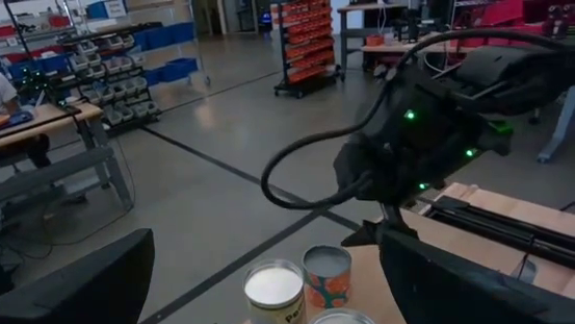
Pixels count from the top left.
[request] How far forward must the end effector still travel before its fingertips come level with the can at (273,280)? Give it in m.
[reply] 0.218 m
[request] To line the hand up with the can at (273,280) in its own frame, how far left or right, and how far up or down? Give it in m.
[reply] 0.022 m right / 0.164 m down
